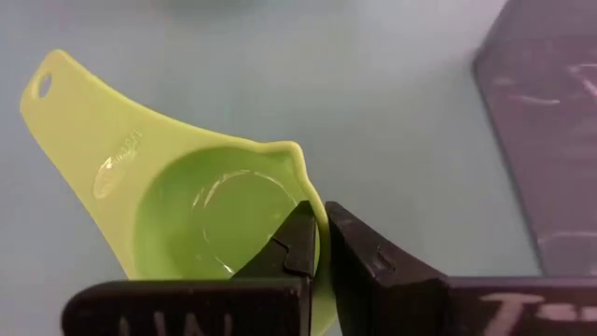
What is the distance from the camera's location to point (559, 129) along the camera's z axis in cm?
18.1

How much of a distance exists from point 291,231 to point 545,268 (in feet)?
0.51

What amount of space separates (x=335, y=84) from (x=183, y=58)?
0.10m

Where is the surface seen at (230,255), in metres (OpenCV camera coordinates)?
(-0.027, 0.036, 0.123)

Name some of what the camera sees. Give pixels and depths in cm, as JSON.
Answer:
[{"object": "smooth lime-green plastic measuring cup", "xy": [201, 217], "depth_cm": 12.3}]

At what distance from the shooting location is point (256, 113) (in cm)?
18.6

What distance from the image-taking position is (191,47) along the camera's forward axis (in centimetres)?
20.3

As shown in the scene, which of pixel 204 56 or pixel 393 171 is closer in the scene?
pixel 393 171

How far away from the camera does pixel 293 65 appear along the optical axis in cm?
19.8

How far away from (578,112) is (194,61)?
0.24 meters

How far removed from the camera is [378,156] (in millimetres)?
177

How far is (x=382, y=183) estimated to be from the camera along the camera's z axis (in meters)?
0.17

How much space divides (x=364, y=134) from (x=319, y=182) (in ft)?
0.13

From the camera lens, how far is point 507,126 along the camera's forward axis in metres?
0.18

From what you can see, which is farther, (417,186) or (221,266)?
(417,186)

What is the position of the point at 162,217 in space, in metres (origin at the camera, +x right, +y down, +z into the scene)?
(-0.050, 0.019, 0.114)

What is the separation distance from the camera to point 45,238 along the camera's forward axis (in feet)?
0.53

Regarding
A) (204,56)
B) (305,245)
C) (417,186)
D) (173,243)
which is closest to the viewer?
(305,245)
